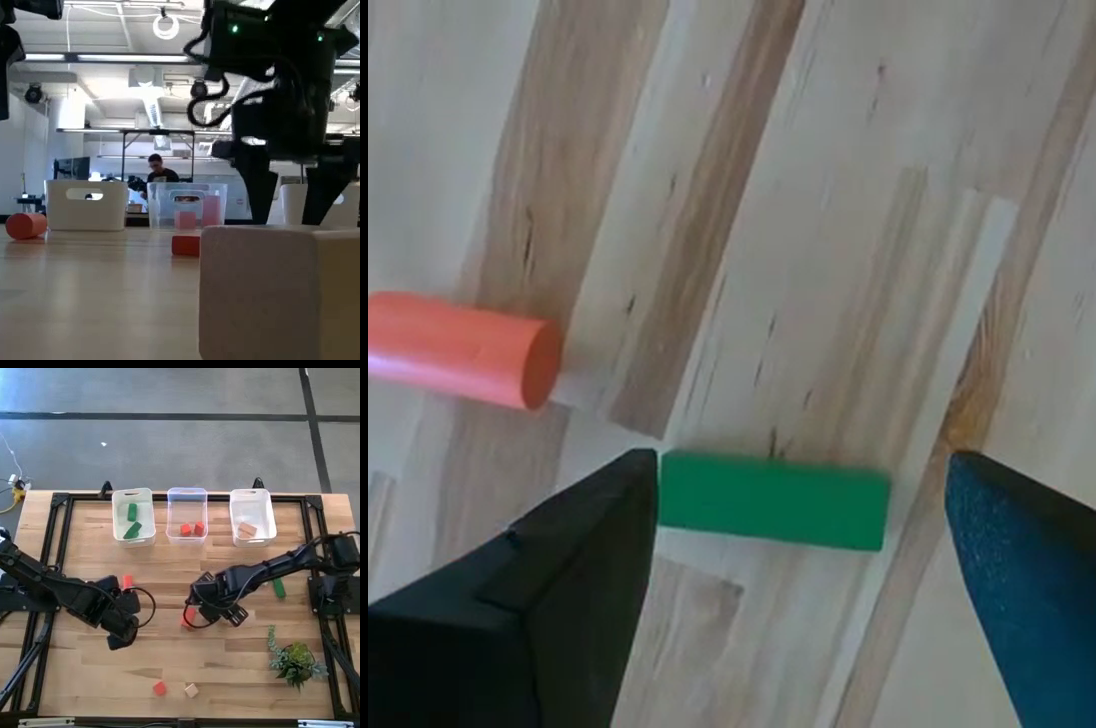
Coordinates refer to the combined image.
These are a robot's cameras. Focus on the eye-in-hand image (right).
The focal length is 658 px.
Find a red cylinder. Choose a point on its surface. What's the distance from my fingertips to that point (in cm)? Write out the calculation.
Where the fingertips would meet: pixel (816, 484), depth: about 11.0 cm
Red cylinder: pixel (451, 348), depth: about 20.9 cm
Ahead = object depth - fingertip depth = 20.9 - 11.0 = 9.9 cm
Right of the fingertips: about -10.7 cm
Down from the fingertips: about -2.6 cm
Distance = sqrt(ahead^2 + right^2 + down^2) = sqrt(9.9^2 + (-10.7)^2 + (-2.6)^2) = 14.8 cm
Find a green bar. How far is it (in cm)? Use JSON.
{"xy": [775, 502], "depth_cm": 21.3}
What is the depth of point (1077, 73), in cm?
20.9
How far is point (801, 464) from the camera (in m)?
0.222
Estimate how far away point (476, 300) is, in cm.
23.4
